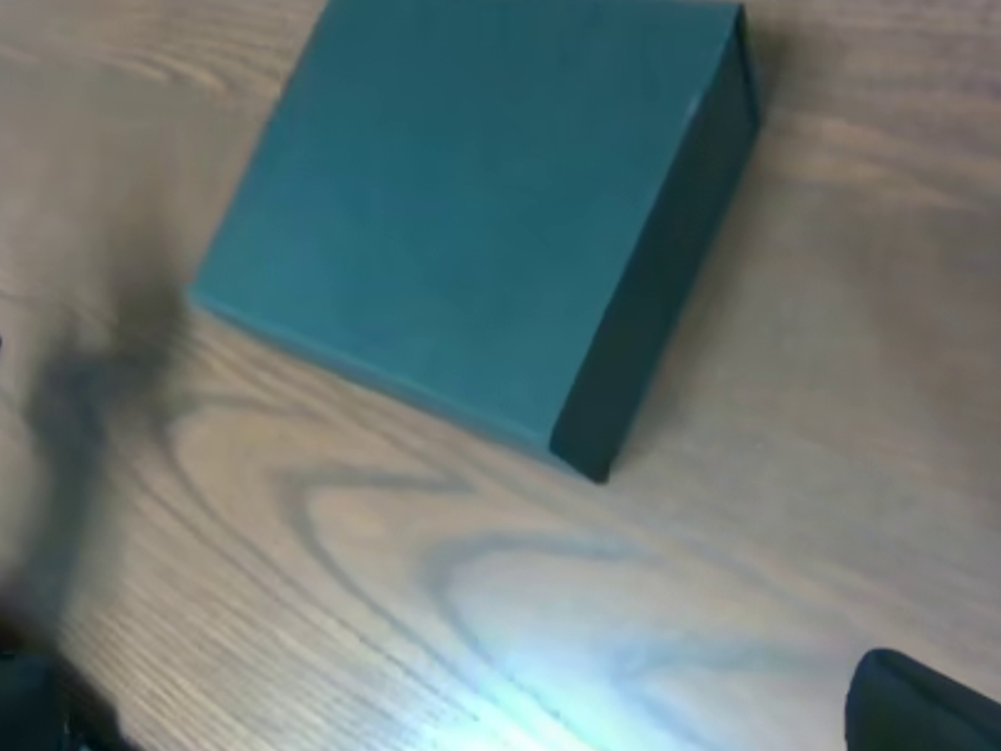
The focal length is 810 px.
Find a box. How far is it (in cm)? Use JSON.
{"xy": [469, 224], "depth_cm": 32.3}
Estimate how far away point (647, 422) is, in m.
0.356
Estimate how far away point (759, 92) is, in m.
0.372
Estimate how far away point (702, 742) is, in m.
0.315
